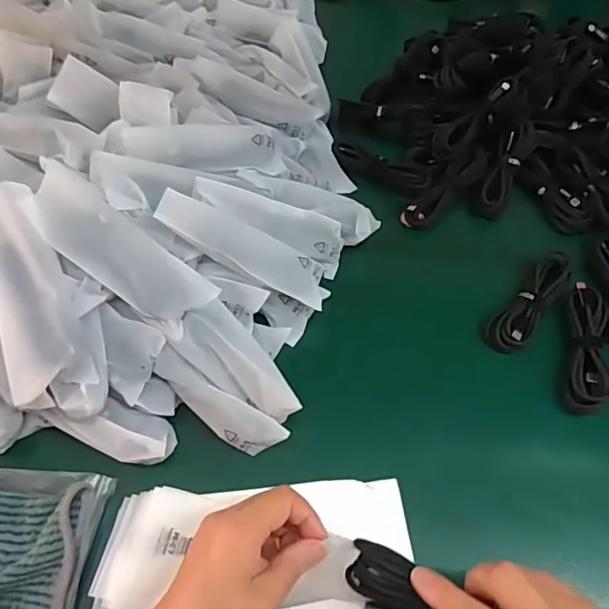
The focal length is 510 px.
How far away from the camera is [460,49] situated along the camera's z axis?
22.63 inches

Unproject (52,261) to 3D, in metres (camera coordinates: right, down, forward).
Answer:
(-0.190, -0.033, 0.381)

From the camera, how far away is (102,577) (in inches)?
13.77

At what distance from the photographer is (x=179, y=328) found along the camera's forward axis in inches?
15.61

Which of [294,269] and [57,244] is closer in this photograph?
[57,244]

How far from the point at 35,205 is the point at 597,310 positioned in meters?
0.471

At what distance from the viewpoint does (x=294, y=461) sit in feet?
1.337

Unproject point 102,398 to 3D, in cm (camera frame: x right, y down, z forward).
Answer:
(-14.9, 6.9, 37.3)

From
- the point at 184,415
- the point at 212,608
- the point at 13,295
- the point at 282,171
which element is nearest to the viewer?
the point at 212,608

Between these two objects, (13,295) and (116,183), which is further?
(116,183)

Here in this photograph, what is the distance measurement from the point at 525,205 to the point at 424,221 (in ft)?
0.364

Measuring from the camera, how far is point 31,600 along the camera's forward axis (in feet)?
1.154

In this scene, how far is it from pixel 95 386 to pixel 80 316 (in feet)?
0.182

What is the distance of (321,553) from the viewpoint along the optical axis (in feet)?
1.044

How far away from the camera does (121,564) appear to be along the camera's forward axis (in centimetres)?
35.2

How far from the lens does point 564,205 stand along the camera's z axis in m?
0.513

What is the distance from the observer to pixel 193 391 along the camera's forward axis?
39.9 cm

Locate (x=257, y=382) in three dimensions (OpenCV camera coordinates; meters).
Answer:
(-0.036, 0.060, 0.389)

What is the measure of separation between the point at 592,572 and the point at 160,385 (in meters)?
0.342

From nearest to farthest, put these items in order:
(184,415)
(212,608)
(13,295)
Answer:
(212,608) < (13,295) < (184,415)

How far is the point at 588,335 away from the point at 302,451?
0.863ft

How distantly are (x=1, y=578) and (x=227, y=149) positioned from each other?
386 millimetres

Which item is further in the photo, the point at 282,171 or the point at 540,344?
the point at 282,171
